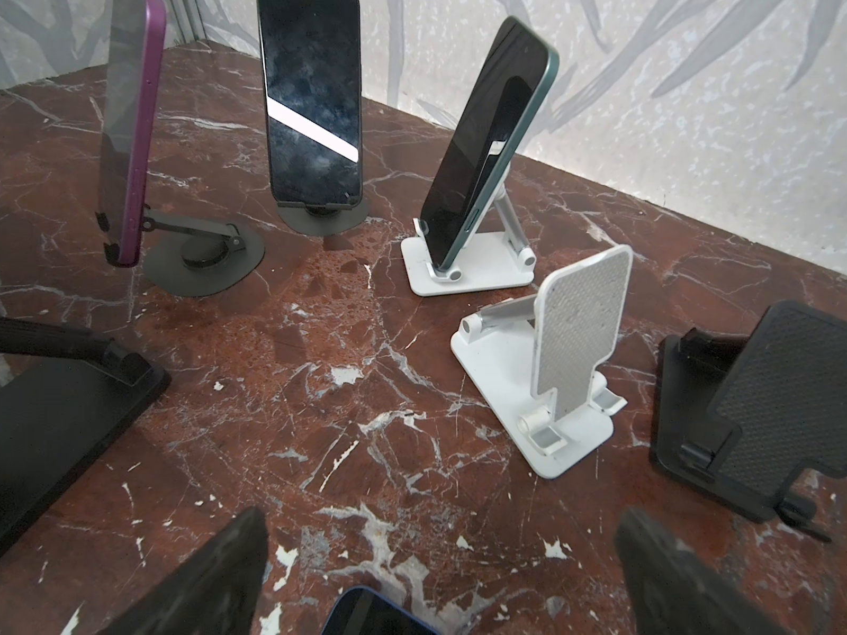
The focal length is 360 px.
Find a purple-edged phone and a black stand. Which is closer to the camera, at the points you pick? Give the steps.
Purple-edged phone: pixel (124, 179), depth ≈ 20.7 cm
Black stand: pixel (777, 402), depth ≈ 18.3 cm
Depths: 18.3 < 20.7
Closer to the camera: black stand
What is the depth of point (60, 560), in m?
0.166
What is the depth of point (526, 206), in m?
0.395
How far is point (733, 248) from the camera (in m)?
0.391
